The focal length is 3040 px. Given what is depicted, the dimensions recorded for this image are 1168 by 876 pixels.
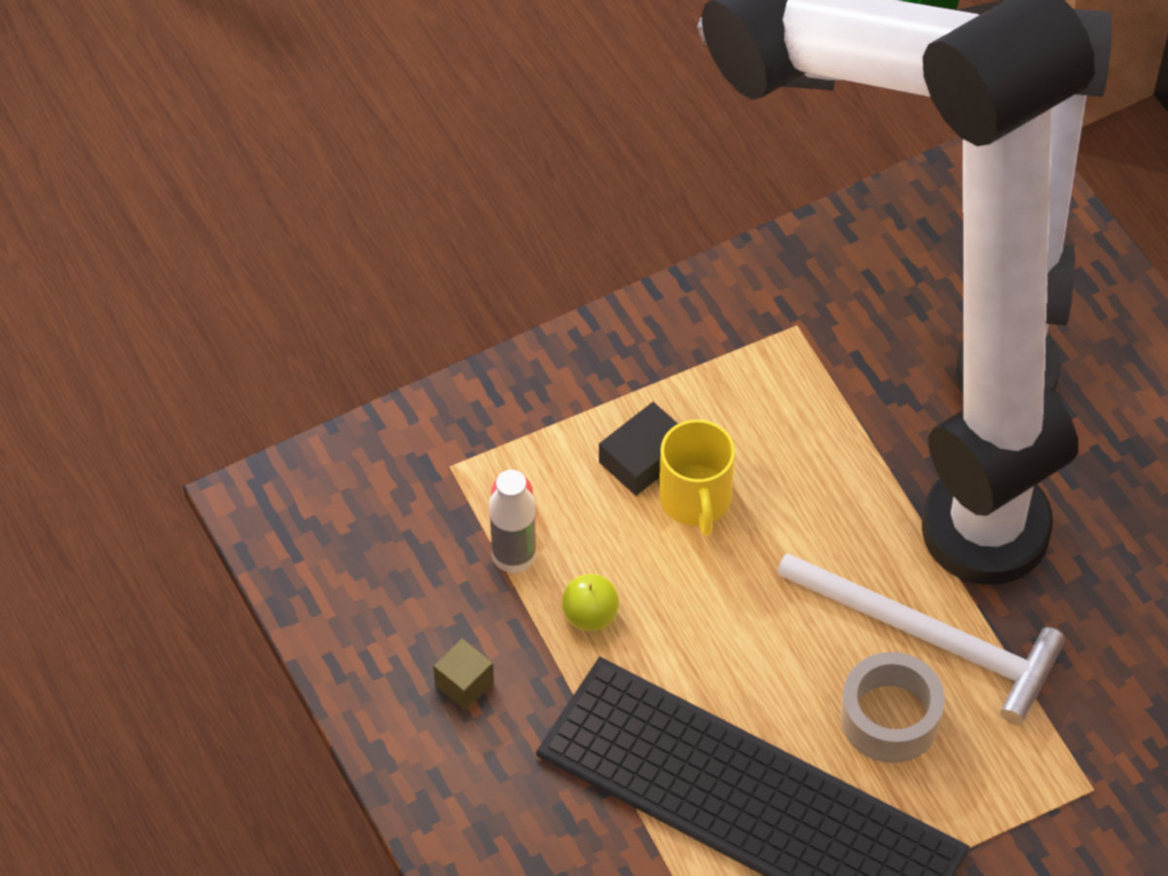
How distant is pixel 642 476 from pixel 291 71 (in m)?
1.505

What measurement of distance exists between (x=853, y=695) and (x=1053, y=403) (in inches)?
14.31

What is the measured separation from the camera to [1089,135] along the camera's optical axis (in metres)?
4.510

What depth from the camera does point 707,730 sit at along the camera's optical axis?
10.322ft

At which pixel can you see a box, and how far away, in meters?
[637,448], 3.305 meters

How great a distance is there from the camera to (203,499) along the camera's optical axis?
130.73 inches

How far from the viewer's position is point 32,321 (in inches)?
170.62

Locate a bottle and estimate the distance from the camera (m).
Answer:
[512, 524], 3.181 m

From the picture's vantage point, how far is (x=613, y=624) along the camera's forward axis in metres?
3.231

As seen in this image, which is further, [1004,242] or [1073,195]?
[1073,195]

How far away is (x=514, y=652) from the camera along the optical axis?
10.551 feet

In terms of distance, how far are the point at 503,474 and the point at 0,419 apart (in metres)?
1.306

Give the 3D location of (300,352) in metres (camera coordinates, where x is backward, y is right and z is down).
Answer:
(-4.303, -0.402, -0.121)

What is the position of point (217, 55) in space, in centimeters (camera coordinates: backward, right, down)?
(-459.9, -55.5, -57.8)

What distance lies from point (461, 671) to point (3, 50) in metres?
1.835

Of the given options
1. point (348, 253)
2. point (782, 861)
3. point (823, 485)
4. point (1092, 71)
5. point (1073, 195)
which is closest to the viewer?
point (1092, 71)

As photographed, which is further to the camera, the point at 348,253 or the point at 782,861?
the point at 348,253

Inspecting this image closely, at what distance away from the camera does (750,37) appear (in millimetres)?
2873

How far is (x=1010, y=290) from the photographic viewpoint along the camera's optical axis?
114.62 inches
